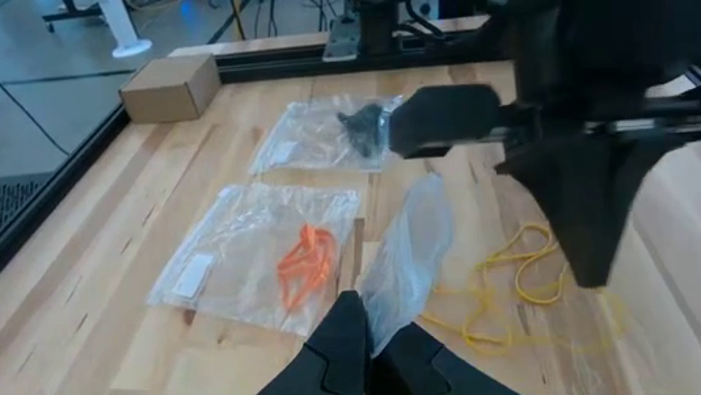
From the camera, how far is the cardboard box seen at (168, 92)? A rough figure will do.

Along the camera's viewing axis, the cardboard box seen at (168, 92) is 570 millimeters out.

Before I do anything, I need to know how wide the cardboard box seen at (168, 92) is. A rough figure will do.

The cardboard box seen at (168, 92) is roughly 138 millimeters across.

